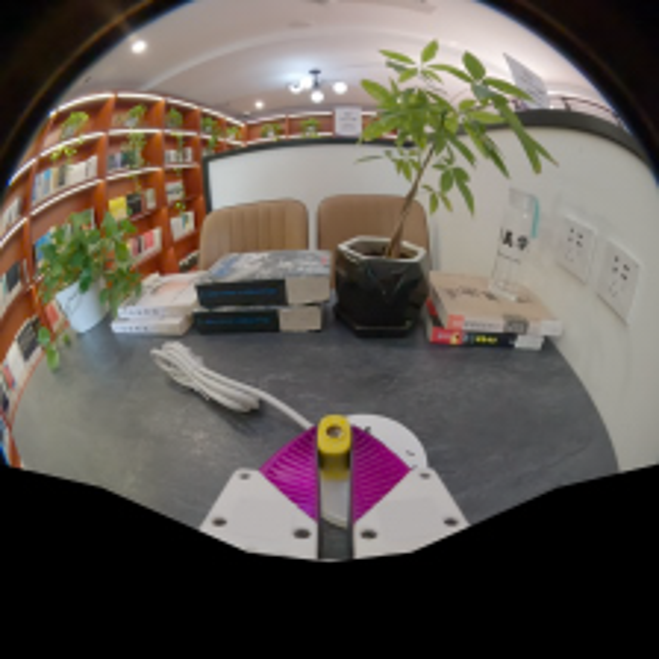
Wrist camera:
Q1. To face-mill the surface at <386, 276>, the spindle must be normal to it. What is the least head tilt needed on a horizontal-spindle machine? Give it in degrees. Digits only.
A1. 14

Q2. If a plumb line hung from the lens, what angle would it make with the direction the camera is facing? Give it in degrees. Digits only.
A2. 56

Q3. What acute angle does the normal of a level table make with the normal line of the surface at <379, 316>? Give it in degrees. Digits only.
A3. 82

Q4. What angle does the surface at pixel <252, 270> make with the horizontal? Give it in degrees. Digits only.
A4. 2

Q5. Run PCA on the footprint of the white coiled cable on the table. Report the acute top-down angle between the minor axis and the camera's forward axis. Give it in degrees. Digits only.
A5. 25

